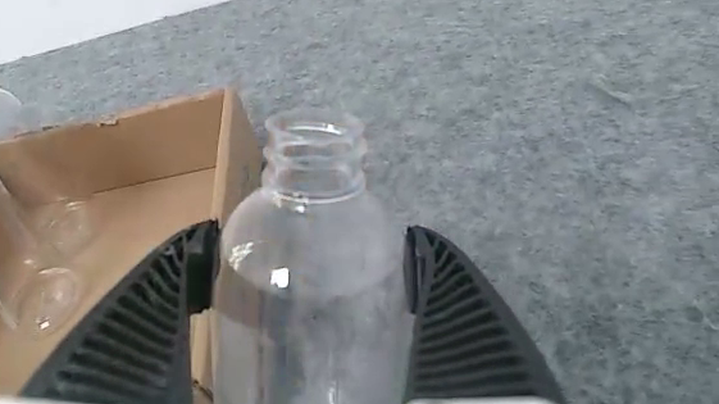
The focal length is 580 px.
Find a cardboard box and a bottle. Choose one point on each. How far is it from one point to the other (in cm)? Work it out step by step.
Cardboard box: at (168, 166), depth ~ 32.9 cm
Bottle: at (313, 325), depth ~ 11.5 cm
Offset across the image ~ 8.6 cm
Depth offset = 32.9 - 11.5 = 21.4 cm
Total distance = sqrt(offset across the image**2 + depth offset**2) = sqrt(8.6**2 + 21.4**2) = 23.1 cm
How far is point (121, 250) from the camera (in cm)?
30.1
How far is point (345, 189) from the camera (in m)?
0.12
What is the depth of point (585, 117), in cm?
29.9
